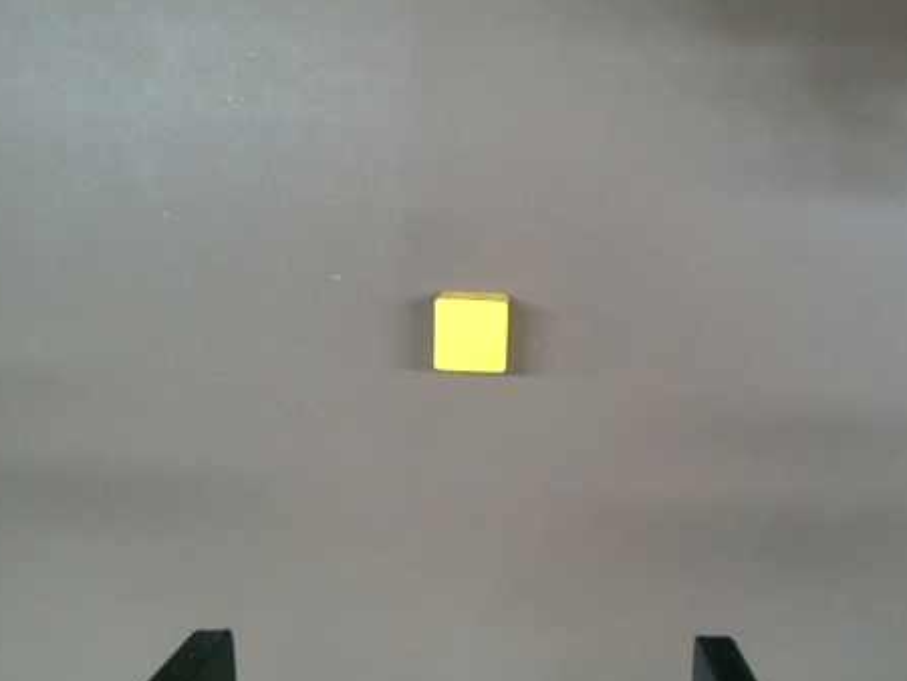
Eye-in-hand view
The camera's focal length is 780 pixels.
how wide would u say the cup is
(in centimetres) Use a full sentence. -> I can't tell, because I don't see any cup.
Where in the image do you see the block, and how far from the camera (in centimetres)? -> [468, 331], 52.9 centimetres
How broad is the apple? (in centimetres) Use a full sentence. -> This photo doesn't show any apple.
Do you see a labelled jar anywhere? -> no
